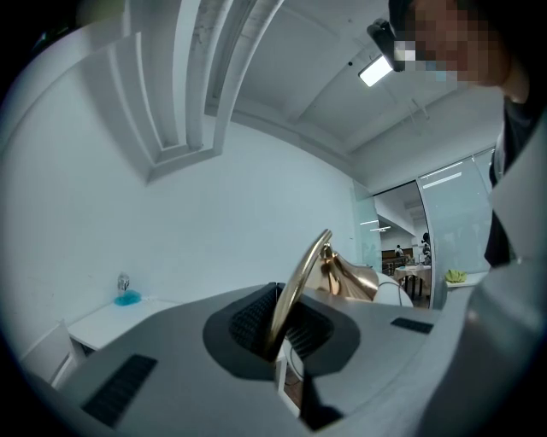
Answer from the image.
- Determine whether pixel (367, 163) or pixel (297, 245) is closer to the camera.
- pixel (297, 245)
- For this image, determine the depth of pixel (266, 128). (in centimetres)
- about 156 cm
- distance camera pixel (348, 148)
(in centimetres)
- about 235 cm
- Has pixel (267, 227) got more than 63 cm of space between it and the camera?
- yes
